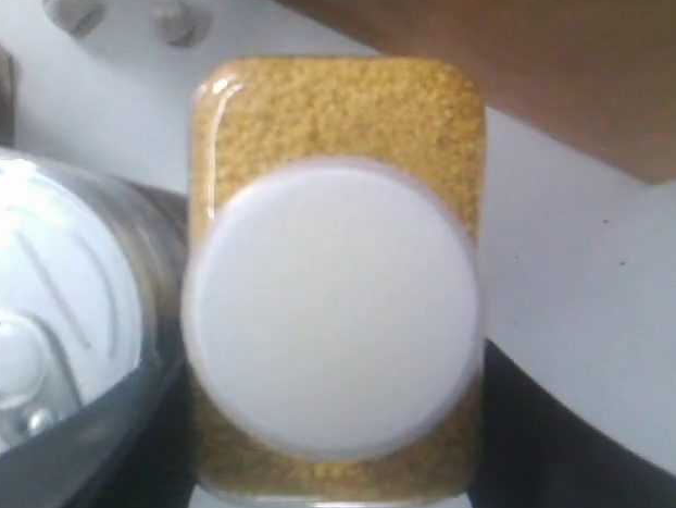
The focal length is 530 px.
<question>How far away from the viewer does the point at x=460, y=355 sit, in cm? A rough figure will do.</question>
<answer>approx. 7 centimetres</answer>
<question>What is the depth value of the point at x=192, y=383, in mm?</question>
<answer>approx. 93 millimetres</answer>
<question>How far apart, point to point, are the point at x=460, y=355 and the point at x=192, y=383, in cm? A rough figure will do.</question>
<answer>approx. 5 centimetres</answer>
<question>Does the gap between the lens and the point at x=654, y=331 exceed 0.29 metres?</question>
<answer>nope</answer>
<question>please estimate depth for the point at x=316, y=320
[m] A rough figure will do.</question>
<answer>approx. 0.07 metres</answer>
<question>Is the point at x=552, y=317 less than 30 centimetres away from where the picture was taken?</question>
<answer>yep</answer>
